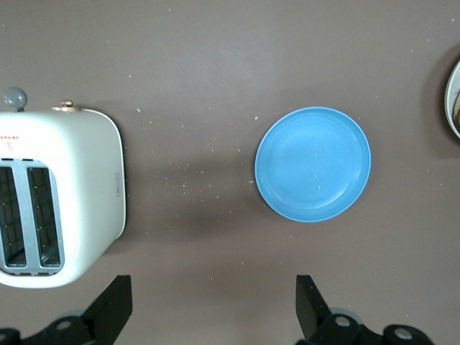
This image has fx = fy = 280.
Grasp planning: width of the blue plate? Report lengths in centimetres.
Roughly 19.7 cm.
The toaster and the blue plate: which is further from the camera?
The blue plate.
